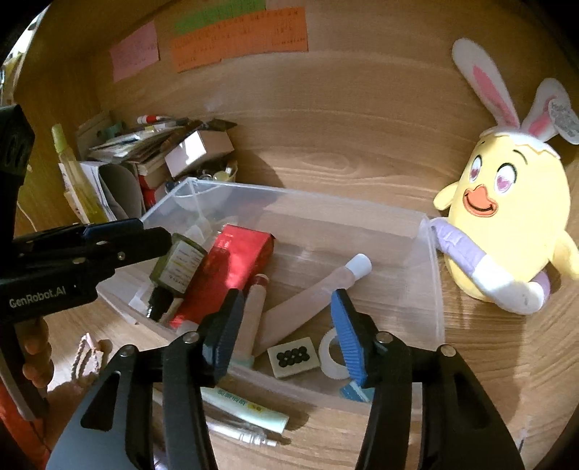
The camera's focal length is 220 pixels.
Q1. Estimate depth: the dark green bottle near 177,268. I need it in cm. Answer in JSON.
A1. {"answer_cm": 18.5}

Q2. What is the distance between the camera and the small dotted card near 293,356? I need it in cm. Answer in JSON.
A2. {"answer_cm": 14.6}

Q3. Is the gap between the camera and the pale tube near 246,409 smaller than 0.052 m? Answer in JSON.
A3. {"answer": false}

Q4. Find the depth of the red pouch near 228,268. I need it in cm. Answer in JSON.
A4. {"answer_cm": 20.8}

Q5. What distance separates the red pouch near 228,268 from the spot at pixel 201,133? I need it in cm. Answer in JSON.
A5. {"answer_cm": 17.2}

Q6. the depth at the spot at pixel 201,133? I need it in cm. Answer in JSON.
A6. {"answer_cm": 24.3}

